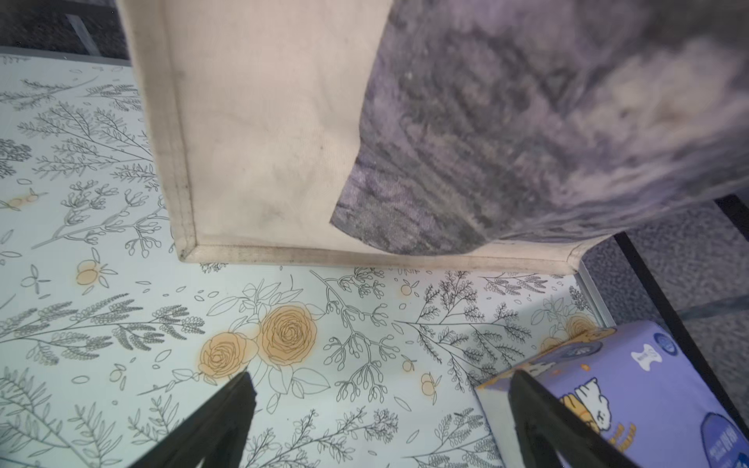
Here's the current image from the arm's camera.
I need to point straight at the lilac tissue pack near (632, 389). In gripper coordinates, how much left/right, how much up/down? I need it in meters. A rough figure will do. 0.15 m right, 0.06 m down
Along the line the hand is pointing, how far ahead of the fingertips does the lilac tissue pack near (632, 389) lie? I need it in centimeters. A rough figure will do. 4 cm
